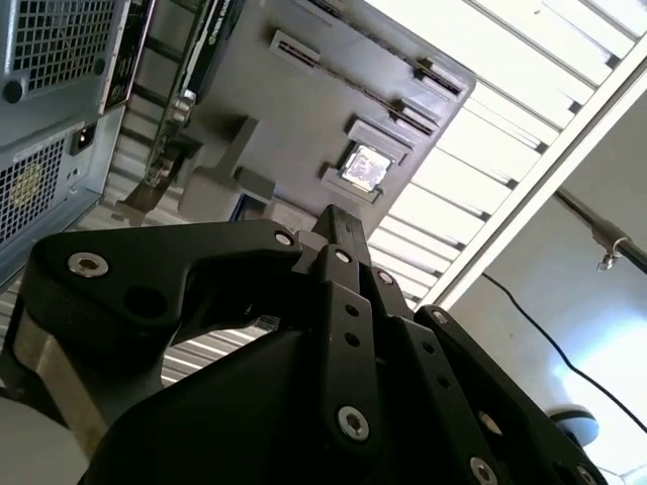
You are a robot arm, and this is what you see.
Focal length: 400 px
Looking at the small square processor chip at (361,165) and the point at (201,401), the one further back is the small square processor chip at (361,165).
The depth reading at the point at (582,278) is 1.416 metres.
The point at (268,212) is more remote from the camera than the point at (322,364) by 0.270 metres.
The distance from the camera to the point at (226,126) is 0.337 metres.
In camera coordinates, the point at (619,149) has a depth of 1.055 metres.
